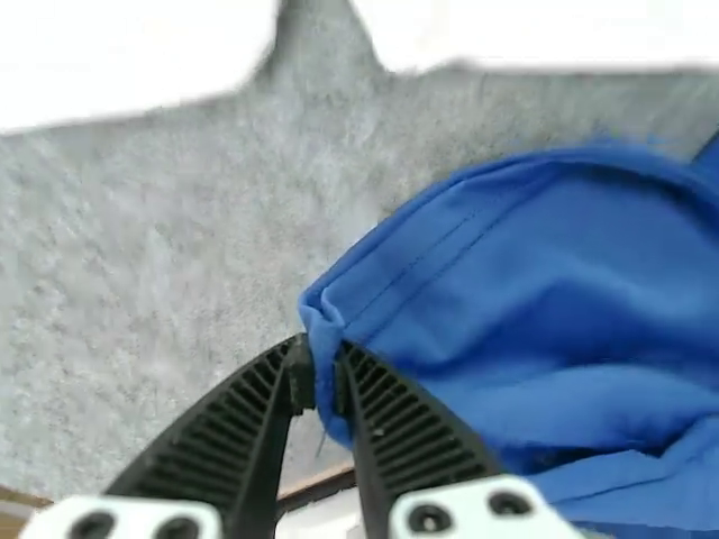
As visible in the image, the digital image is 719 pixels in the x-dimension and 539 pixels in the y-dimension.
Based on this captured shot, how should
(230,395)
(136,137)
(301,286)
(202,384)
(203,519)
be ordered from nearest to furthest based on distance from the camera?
(203,519) → (230,395) → (136,137) → (301,286) → (202,384)

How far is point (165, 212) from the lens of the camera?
0.558 feet

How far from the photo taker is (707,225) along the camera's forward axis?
0.524ft

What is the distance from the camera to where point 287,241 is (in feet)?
0.577

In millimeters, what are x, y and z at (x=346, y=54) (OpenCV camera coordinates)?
(0, -60, 148)

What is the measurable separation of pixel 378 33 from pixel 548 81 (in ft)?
0.185

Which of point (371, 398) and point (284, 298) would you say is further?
point (284, 298)

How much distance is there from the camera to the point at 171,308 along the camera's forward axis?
0.616ft

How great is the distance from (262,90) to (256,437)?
0.335 ft

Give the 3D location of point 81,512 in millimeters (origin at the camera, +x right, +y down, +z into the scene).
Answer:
(-37, 35, 71)

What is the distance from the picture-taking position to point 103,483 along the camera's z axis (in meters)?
0.228

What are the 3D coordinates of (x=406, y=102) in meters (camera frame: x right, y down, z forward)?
(0.018, -0.049, 0.154)

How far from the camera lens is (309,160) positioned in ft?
0.533

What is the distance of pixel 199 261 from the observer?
0.179 meters

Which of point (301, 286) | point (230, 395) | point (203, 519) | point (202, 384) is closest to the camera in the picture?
point (203, 519)

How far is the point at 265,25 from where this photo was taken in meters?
0.144

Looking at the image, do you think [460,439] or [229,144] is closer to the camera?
[460,439]

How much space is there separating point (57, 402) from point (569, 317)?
0.196m

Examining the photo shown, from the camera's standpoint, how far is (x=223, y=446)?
90mm

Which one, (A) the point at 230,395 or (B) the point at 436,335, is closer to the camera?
(A) the point at 230,395

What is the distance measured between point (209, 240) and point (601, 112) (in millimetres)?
132

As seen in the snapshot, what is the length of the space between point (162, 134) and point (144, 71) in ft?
0.060

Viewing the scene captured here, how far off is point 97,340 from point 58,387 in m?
0.030
